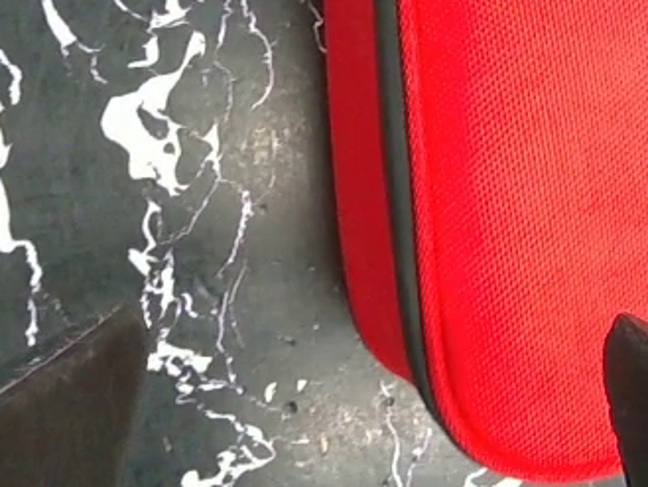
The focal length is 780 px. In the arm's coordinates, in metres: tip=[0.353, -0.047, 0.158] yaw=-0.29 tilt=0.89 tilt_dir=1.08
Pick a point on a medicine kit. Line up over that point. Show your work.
Medicine kit: at (611, 144)
Going straight down, the gripper lands at: (287, 275)
Offset right in the picture ≈ 0.074 m
Offset up in the picture ≈ 0.041 m
Picture right, in the arm's axes = (cos(yaw), sin(yaw)) = (cos(-0.29), sin(-0.29)) = (0.958, -0.286)
Picture up, in the arm's axes = (-sin(yaw), cos(yaw)) = (0.286, 0.958)
Move = offset right × picture right + offset up × picture up = 0.074 × (0.958, -0.286) + 0.041 × (0.286, 0.958) = (0.083, 0.018) m
New position = tip + move = (0.353, -0.047) + (0.083, 0.018) = (0.436, -0.029) m
Length of the move = √(0.083² + 0.018²) = 0.085 m
Lined up before the move (within 0.02 m)? 0.085 ≥ 0.02, so no
